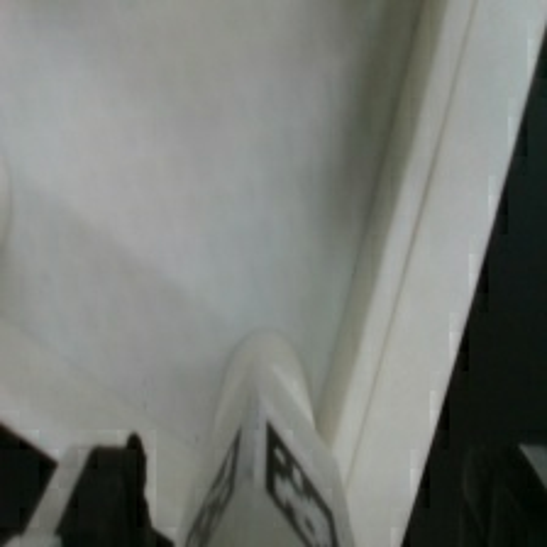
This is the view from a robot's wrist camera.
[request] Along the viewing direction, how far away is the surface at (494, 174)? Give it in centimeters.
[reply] approximately 11.6cm
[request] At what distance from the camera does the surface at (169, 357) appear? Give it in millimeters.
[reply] approximately 145mm
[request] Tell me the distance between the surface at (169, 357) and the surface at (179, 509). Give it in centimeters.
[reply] approximately 3.3cm
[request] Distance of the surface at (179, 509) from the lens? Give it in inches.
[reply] approximately 4.9in
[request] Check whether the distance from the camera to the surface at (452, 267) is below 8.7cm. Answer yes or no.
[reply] no
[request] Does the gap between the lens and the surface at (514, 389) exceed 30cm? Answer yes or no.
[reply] no
